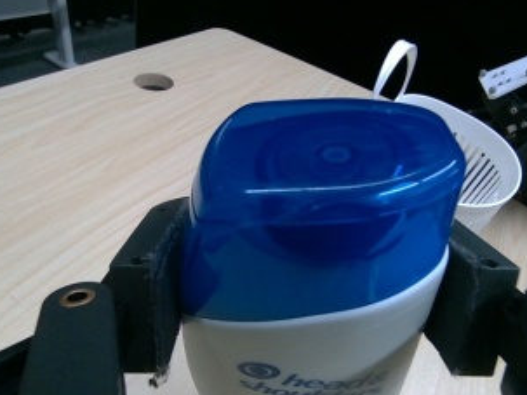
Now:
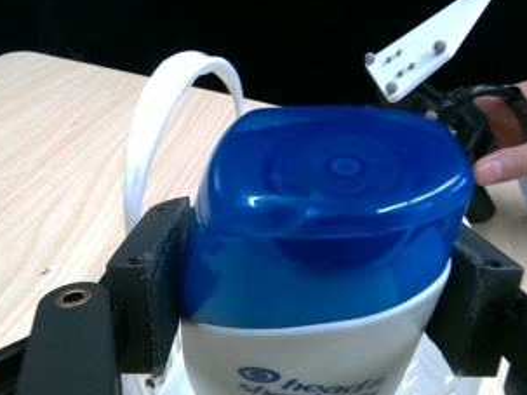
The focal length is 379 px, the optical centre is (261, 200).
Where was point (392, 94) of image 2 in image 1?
[491, 94]
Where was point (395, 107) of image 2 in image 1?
[492, 103]
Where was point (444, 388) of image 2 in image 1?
hidden
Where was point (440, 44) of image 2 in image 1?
out of view
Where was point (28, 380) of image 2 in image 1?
on the gripper
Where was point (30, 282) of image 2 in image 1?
hidden
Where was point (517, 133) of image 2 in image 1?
out of view
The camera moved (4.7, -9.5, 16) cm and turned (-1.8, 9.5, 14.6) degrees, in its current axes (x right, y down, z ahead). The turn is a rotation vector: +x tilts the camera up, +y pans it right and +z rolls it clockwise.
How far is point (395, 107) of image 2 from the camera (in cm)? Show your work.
Same point in image 1: (492, 103)
Lens distortion: small
With the camera's turn undone = (492, 103) rotated by (1.8, -9.5, -14.6) degrees = (385, 54)
Disparity in y = 54 − 107 = -53 px
Pixels from centre = 54 − 200 = -146 px
Depth = (focal length × move down − pixels from centre × move ahead) ÷ disparity = (379 × (-9.5) − (-146) × 16) ÷ (-53) = (-3600.5 − (-2336)) ÷ (-53) = -1264.5 ÷ (-53) = 23.9 cm
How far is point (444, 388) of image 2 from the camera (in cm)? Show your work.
Same point in image 1: hidden, so can't triangulate
Depth by eye ≈ 20.4 cm
